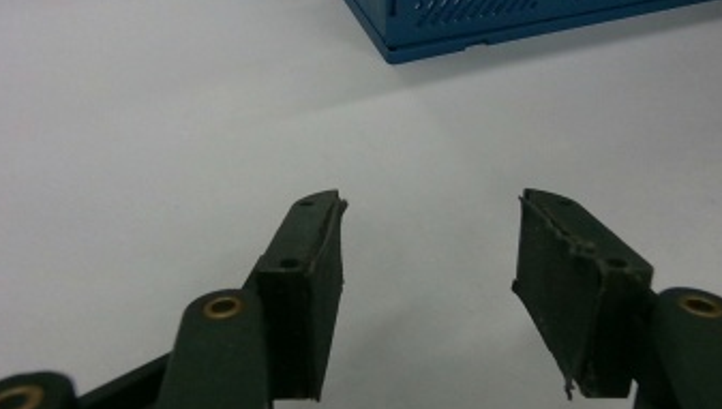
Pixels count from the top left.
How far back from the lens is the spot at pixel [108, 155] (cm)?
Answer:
17.5 cm
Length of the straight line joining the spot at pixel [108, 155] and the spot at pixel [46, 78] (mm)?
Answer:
67 mm
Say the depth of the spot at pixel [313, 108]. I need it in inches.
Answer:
7.5 in
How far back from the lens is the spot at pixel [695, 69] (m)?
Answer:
0.200 m
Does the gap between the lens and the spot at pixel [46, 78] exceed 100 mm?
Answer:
yes
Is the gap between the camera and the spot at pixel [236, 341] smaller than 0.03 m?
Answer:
no
